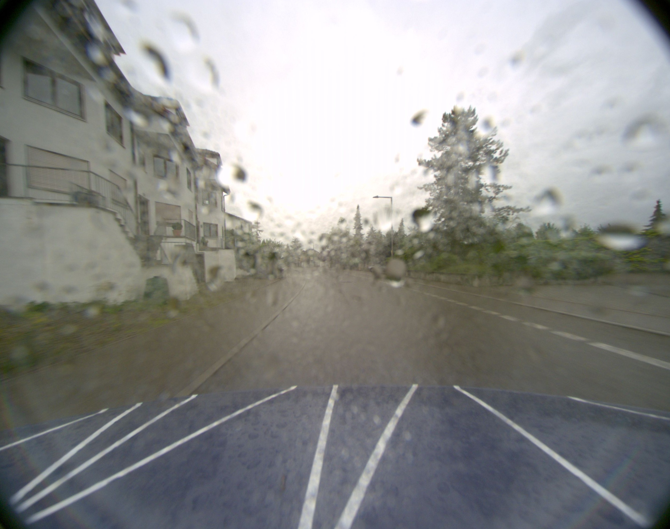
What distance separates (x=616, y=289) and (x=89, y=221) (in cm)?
2017

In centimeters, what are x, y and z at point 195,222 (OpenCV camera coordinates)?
(-1064, -334, 1776)

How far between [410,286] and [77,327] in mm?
14403

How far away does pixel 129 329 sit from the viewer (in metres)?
5.76

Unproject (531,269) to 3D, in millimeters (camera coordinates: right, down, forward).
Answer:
(10424, 110, 12567)

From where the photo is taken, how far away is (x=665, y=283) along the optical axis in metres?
11.7

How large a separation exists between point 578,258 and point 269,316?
49.8 feet

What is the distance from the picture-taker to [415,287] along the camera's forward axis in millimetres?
14392

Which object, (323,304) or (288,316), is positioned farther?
(323,304)

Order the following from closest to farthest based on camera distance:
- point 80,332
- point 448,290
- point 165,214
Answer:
point 80,332 < point 448,290 < point 165,214

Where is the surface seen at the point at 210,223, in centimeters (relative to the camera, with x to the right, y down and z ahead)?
(-1090, -375, 2033)

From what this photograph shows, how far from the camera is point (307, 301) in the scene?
10970mm

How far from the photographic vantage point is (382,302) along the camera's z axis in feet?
32.6

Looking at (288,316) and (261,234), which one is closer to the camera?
(288,316)

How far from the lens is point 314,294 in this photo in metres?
13.3

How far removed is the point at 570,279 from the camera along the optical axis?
11800mm

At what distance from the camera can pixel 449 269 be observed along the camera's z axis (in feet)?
49.5

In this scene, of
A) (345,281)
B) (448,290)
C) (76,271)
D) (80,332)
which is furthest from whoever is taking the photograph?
(345,281)

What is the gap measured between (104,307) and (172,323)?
215 cm

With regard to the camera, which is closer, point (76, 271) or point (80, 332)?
point (80, 332)

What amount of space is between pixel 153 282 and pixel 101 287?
85.0 inches

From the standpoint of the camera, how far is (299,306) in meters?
9.61

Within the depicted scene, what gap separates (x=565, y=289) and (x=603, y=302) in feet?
11.3
